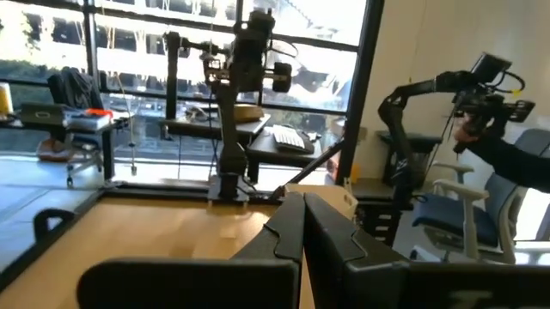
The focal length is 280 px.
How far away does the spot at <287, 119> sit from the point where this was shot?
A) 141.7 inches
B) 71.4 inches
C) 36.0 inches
A) 141.7 inches
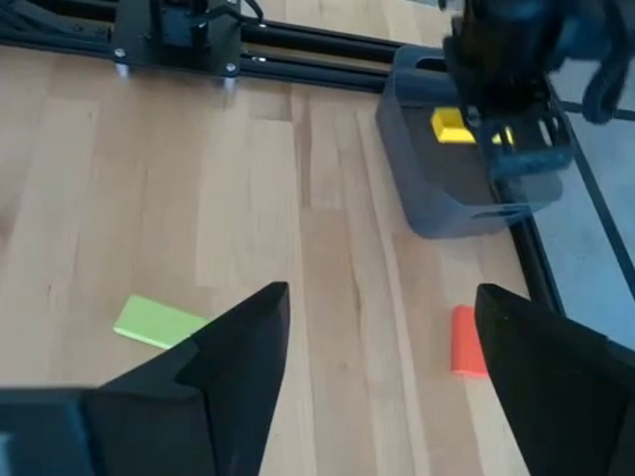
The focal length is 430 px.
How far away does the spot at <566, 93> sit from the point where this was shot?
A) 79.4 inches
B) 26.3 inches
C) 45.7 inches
A) 79.4 inches
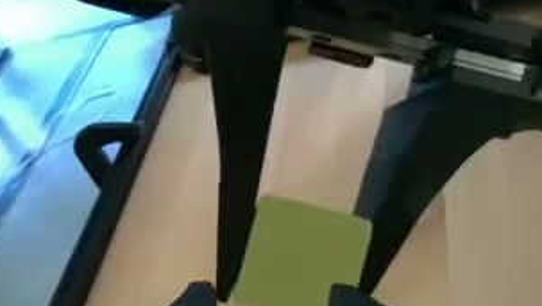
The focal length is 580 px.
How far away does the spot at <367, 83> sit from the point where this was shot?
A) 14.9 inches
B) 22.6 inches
B) 22.6 inches
